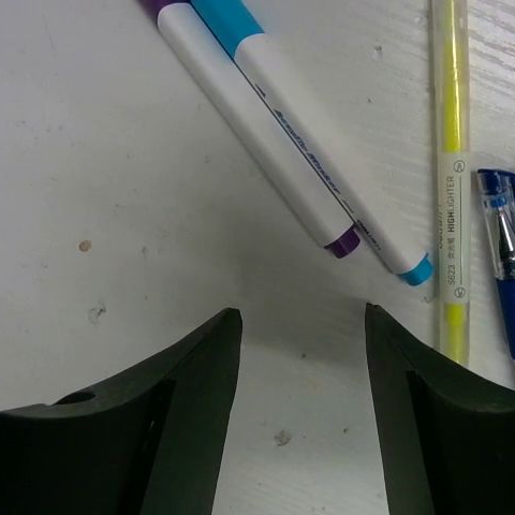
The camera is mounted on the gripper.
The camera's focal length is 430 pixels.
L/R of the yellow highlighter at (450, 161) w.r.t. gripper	right
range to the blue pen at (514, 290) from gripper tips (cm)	7
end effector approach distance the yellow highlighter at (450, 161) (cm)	3
